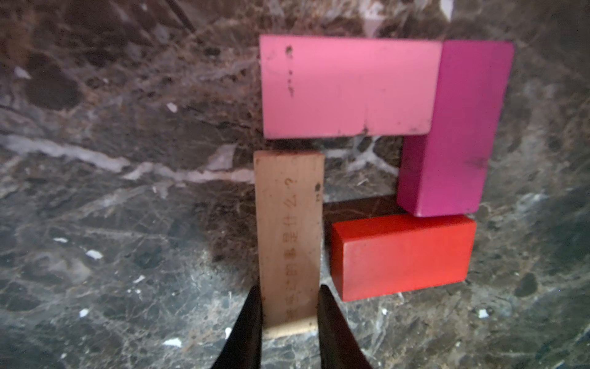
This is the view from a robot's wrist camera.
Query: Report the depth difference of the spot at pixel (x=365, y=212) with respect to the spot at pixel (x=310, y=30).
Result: approximately 2 cm
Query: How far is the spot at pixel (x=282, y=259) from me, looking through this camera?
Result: approximately 8 cm
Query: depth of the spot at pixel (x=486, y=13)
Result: approximately 8 cm
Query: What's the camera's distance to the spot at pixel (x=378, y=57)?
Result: approximately 7 cm
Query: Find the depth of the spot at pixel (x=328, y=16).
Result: approximately 8 cm
